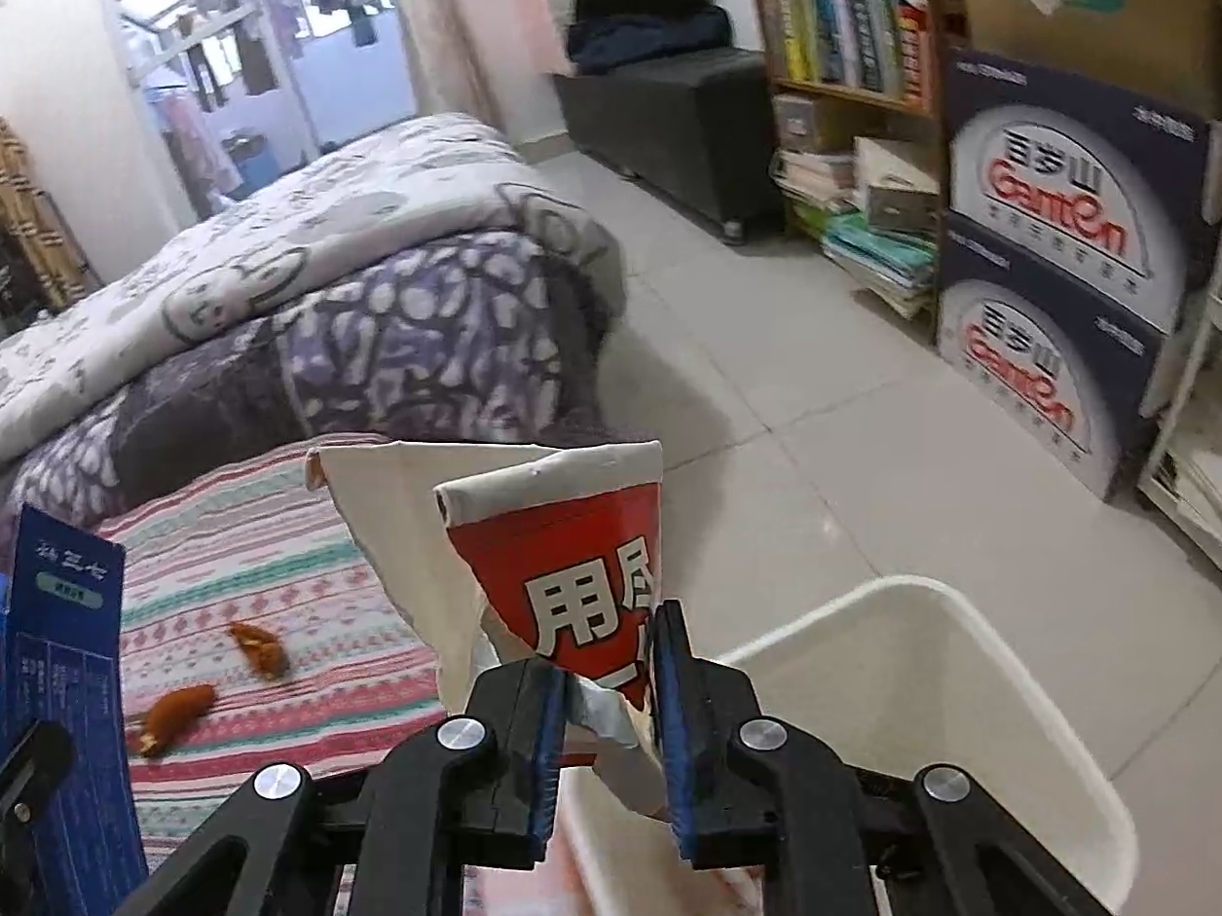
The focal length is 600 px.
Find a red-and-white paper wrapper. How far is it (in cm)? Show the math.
Location: (559, 537)
Edges: (472, 570), (658, 574)
Apparent span = sqrt((658 - 472)^2 + (574 - 570)^2) = 186 px
Physical span ≈ 3.4 cm
Depth = focal length * physical span / apparent span = 600 * 3.4 / 186 = 11.0 cm
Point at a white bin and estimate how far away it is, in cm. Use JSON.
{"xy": [895, 674], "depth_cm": 32.3}
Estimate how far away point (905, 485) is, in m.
0.680
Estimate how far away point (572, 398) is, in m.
0.604
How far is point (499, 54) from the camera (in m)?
1.958
